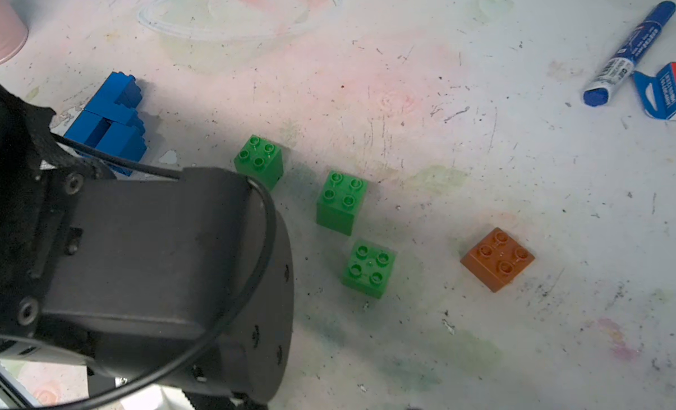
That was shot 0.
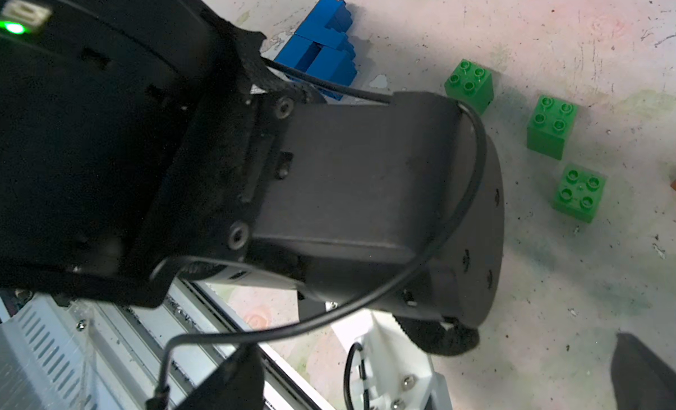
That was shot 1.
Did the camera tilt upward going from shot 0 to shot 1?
No
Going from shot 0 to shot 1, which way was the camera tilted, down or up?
Down
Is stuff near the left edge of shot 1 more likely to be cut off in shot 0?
Yes
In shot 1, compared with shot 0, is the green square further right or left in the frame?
Right
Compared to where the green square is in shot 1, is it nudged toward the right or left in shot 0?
Left
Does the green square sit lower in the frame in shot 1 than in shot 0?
No
